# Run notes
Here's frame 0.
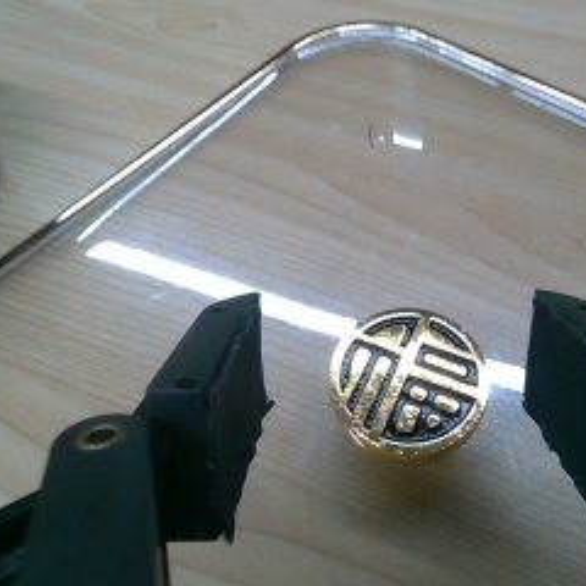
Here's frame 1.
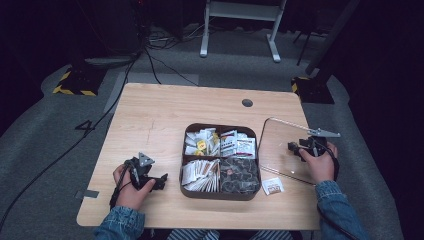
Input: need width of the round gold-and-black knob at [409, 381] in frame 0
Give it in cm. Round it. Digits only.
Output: 3
